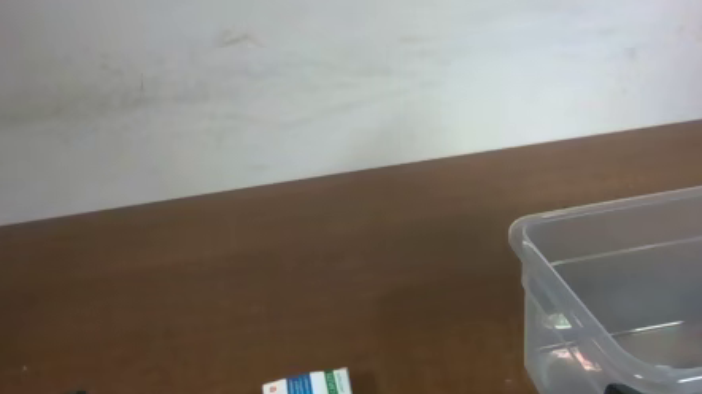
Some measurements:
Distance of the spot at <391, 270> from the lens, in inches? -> 17.0 inches.
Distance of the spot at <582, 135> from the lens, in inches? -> 25.5 inches.
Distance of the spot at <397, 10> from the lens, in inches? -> 21.9 inches.
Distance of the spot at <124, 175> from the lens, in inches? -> 23.2 inches.
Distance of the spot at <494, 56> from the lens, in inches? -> 23.2 inches.
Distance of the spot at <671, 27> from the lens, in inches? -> 23.8 inches.
